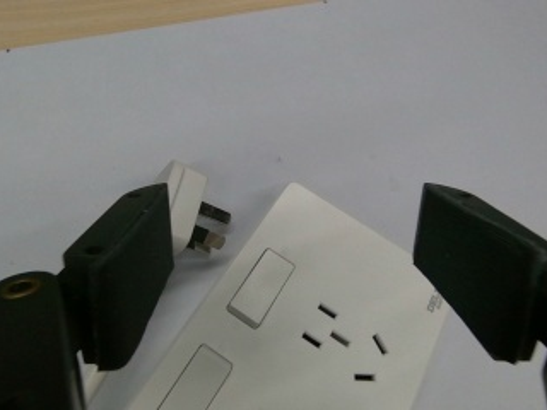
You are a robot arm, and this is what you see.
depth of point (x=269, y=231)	6 inches
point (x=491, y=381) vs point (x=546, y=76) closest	Point (x=491, y=381)
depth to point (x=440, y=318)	6 inches
